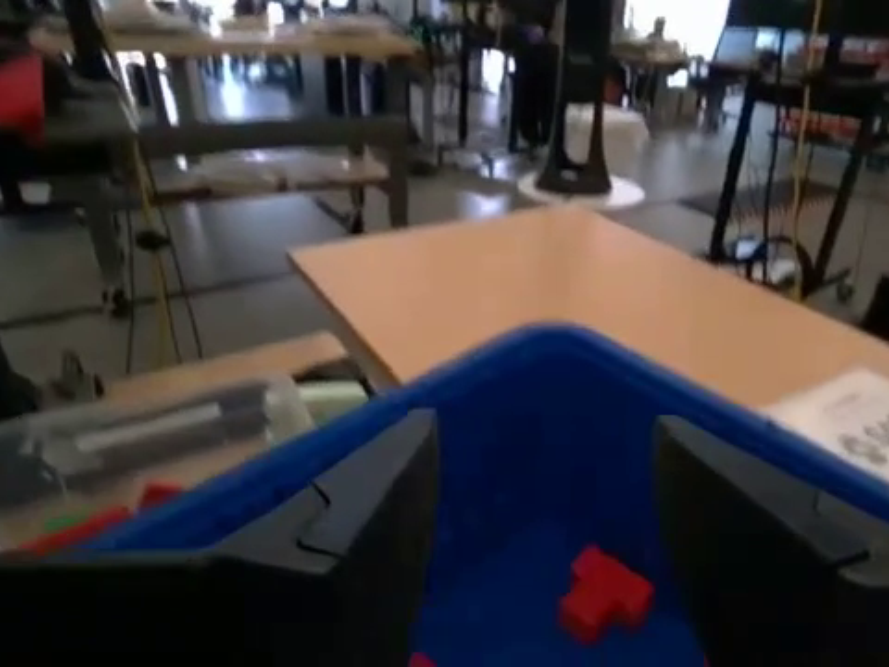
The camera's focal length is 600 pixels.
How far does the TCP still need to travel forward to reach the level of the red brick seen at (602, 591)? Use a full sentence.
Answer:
In the pointing direction, the distance still to close between the jaws and the red brick seen at (602, 591) is 26.7 cm.
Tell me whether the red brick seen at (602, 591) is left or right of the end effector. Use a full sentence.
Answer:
Measured against the claw, the red brick seen at (602, 591) lies right.
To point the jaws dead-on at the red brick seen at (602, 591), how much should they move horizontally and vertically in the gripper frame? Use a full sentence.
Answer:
In the gripper frame, pointing the fingers straight at the red brick seen at (602, 591) calls for a shift of 7.7 cm right and 29.3 cm down.
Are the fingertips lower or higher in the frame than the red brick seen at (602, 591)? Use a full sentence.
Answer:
The fingertips are higher in the frame.
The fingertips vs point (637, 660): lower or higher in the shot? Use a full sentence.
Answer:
In the shot, the fingertips appear higher than point (637, 660).
